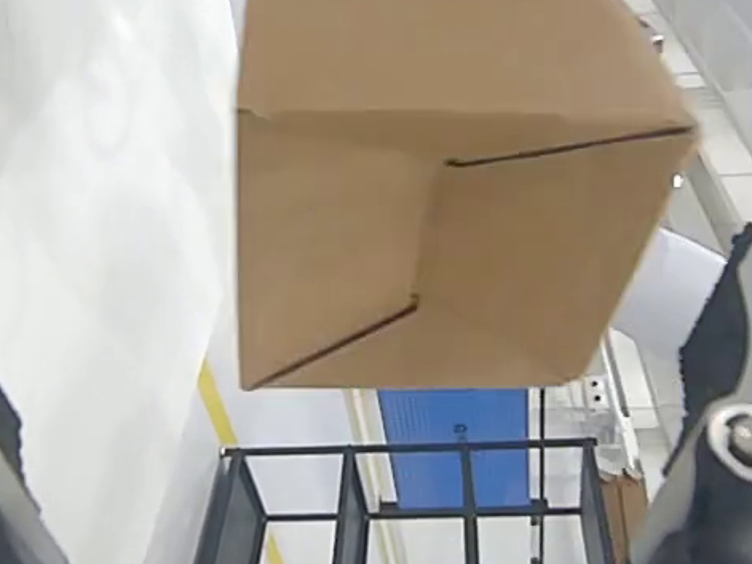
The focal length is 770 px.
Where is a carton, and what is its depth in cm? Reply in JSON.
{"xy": [439, 136], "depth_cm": 12.8}
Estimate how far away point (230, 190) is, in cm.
65.1
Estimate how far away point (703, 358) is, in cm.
10.5
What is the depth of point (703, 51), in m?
6.350
